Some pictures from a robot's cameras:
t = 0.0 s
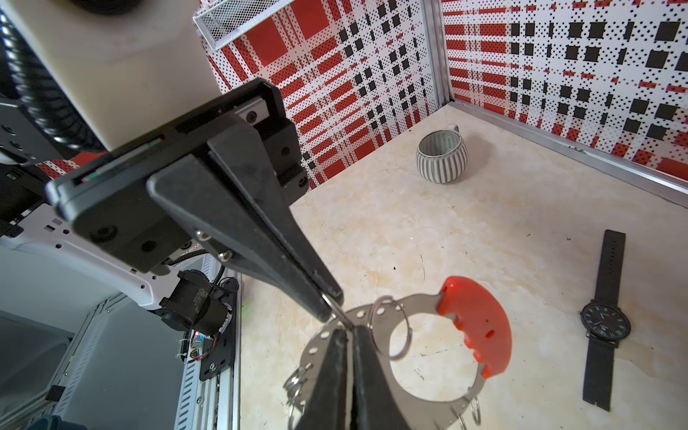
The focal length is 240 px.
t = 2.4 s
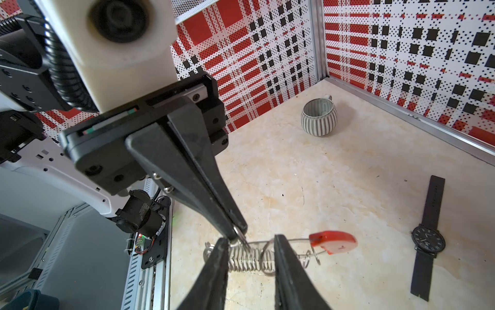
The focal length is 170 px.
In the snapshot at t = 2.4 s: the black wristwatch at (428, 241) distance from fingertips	37.3 centimeters
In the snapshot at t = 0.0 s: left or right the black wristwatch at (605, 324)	right
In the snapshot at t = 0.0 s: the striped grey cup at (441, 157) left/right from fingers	right 18.2 centimeters
